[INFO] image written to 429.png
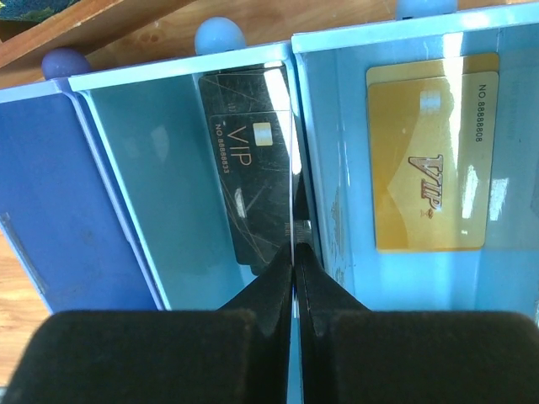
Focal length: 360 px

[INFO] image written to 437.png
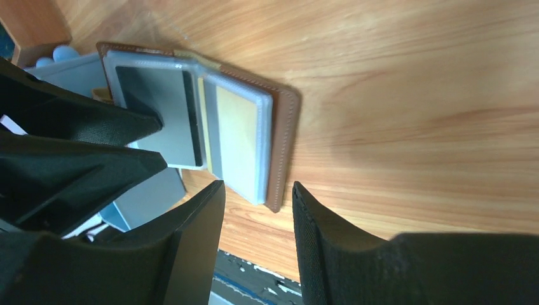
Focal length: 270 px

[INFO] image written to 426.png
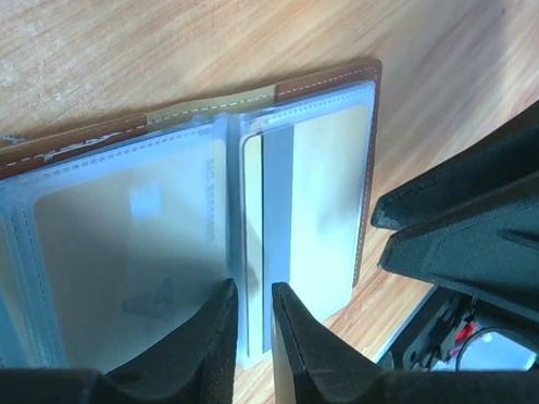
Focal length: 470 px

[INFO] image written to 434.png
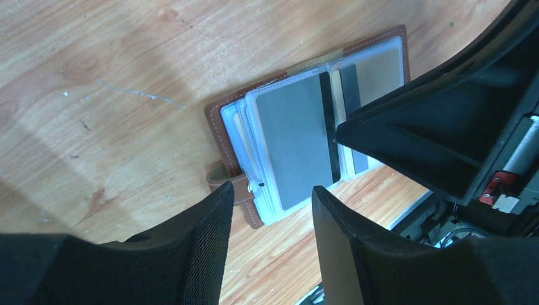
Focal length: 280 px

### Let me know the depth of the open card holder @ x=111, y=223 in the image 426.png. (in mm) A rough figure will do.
115

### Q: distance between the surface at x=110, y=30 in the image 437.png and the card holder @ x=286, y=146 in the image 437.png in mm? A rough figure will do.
197

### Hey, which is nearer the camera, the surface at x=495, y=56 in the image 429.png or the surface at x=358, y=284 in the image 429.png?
surface at x=495, y=56 in the image 429.png

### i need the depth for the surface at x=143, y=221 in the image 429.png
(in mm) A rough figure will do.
149

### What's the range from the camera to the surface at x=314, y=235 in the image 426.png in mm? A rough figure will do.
169

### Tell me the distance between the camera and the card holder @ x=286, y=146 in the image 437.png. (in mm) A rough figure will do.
174

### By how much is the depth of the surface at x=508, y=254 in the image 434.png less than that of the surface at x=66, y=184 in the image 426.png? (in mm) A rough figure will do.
72

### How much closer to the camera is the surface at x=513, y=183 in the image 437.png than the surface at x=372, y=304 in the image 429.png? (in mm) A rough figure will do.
101

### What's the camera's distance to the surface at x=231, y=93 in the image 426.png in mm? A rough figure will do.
137

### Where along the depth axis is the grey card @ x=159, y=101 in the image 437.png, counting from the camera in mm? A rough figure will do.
200

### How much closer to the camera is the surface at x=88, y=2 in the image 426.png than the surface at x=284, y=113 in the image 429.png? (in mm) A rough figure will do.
45

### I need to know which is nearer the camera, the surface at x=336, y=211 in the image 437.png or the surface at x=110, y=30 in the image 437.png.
surface at x=336, y=211 in the image 437.png

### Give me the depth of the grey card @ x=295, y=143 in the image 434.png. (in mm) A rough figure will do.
183

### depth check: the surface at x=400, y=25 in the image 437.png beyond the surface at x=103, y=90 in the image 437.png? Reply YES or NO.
NO.

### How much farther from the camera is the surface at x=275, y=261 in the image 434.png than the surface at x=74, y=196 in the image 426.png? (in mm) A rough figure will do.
132

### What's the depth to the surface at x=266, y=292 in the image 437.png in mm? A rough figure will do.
318

